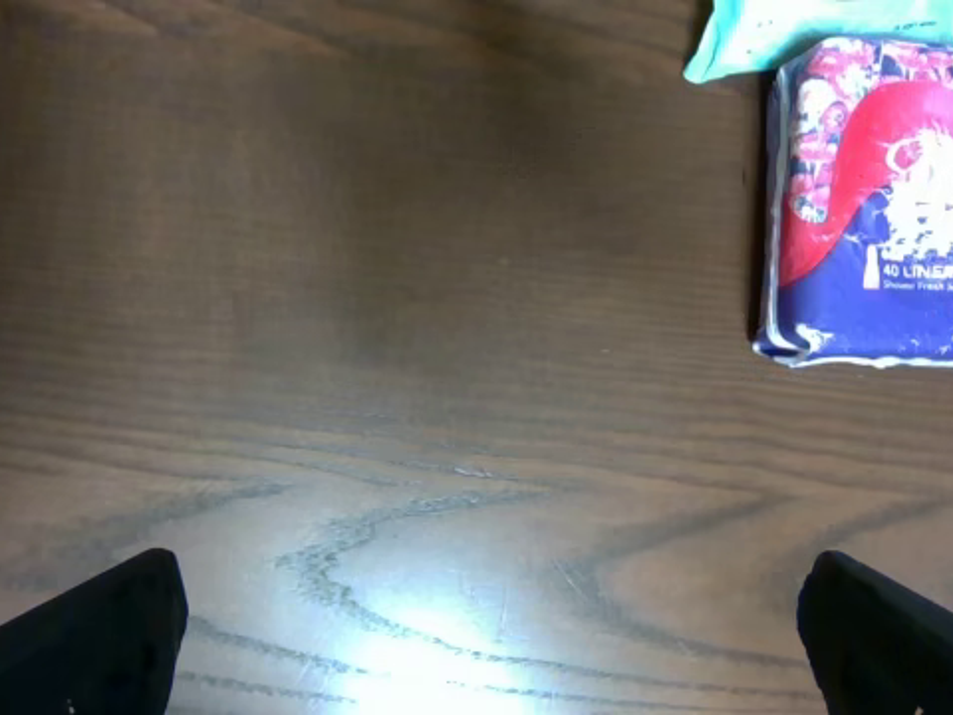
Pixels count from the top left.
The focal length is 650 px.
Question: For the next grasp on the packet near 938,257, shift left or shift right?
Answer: right

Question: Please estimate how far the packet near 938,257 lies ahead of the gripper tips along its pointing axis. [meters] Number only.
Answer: 0.160

